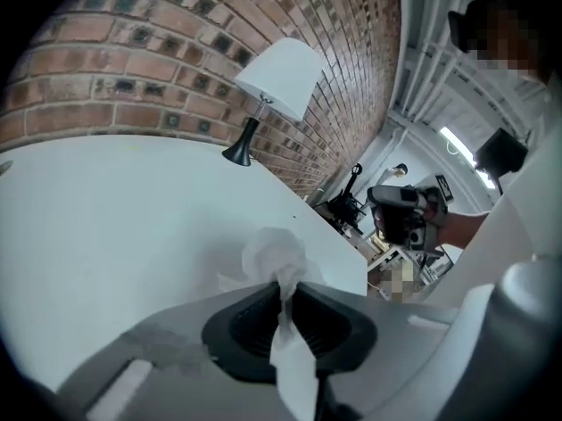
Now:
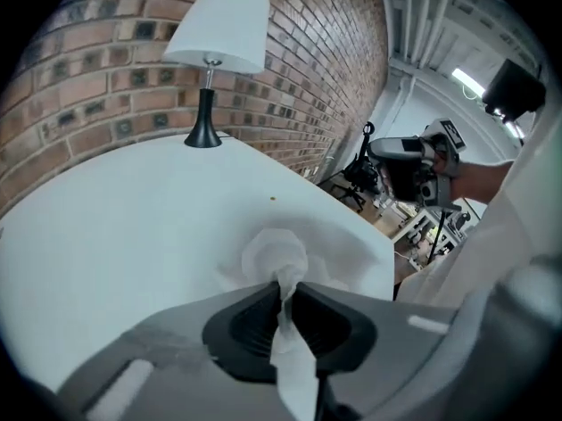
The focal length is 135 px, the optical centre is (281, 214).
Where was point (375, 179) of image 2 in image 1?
[355, 214]
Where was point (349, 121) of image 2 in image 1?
[341, 160]
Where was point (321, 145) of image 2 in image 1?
[314, 178]
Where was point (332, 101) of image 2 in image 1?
[332, 142]
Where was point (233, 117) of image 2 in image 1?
[257, 142]
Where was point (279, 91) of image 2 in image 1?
[296, 129]
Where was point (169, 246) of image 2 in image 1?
[240, 234]
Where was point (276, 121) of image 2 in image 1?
[287, 152]
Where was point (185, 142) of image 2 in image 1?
[223, 154]
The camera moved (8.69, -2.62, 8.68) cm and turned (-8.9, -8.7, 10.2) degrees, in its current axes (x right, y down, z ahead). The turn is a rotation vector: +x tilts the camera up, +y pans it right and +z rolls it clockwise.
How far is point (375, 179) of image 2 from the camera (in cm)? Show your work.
In image 1: (355, 214)
Lens distortion: too large to triangulate
Depth by eye ≈ 151.4 cm
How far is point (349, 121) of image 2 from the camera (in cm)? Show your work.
In image 1: (341, 160)
Lens distortion: too large to triangulate
Depth by eye ≈ 134.5 cm
